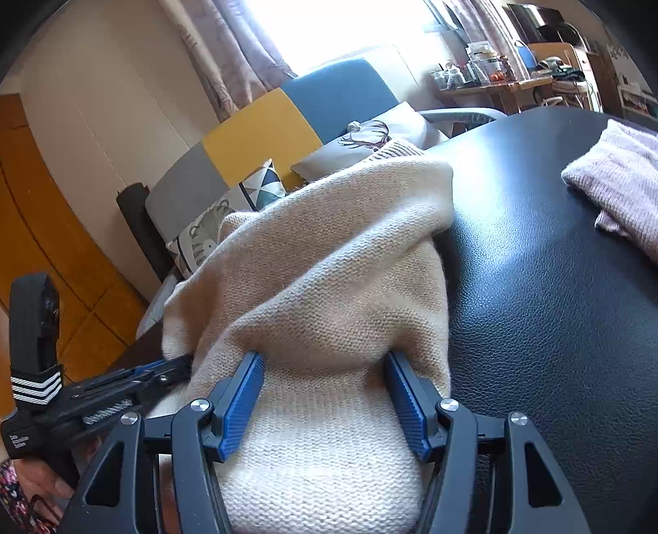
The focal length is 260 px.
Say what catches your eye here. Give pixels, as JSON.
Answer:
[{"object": "cluttered desk", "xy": [494, 76]}, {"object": "folded pink knit garment", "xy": [619, 184]}, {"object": "sweater", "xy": [329, 267]}]

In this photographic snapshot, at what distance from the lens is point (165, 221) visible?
35.53 inches

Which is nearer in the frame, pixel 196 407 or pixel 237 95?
pixel 196 407

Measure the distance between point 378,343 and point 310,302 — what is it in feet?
0.116

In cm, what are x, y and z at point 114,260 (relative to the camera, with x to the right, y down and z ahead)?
(-120.3, -6.4, 105.9)

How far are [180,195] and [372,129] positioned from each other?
0.787 meters

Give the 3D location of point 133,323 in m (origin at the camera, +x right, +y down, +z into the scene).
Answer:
(-1.038, 0.281, 1.031)

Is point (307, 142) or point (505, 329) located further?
point (307, 142)

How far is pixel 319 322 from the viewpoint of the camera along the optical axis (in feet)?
0.346

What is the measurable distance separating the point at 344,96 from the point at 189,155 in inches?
26.57

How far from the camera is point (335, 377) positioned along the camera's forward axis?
0.352 ft

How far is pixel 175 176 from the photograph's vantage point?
86.7 centimetres

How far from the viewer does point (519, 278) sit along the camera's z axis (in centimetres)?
16.1

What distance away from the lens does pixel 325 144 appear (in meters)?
0.854

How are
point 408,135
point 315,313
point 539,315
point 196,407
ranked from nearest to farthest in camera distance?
point 196,407
point 315,313
point 539,315
point 408,135

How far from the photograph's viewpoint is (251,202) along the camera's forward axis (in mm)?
826

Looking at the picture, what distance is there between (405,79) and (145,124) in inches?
53.79

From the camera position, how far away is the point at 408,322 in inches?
4.37
